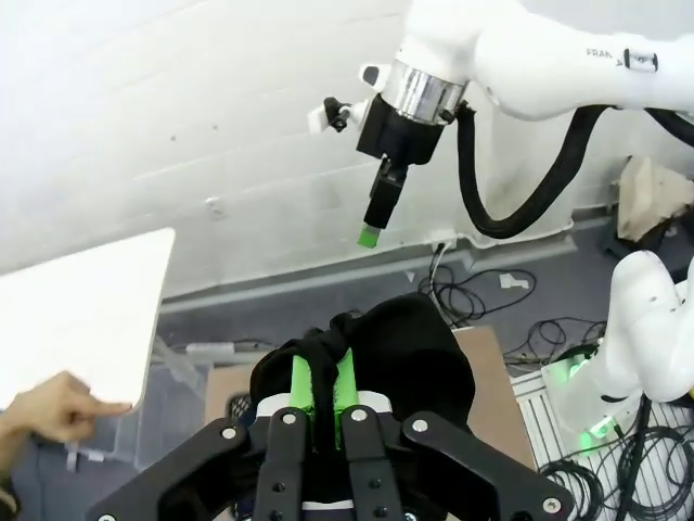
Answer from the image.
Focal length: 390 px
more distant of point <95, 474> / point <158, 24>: point <95, 474>
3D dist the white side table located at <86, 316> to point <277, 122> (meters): 0.96
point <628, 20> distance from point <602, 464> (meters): 1.60
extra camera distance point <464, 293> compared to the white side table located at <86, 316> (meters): 0.91
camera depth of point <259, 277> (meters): 2.04
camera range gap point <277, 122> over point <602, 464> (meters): 0.78
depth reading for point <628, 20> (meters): 1.07
